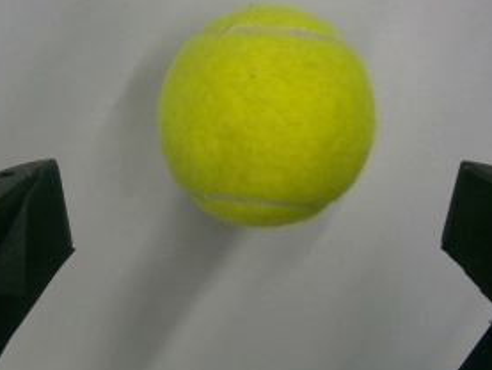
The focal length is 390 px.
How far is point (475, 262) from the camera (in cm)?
8.6
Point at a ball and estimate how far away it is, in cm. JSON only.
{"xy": [267, 114], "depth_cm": 9.3}
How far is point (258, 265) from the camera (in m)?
0.17
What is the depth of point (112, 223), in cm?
15.8
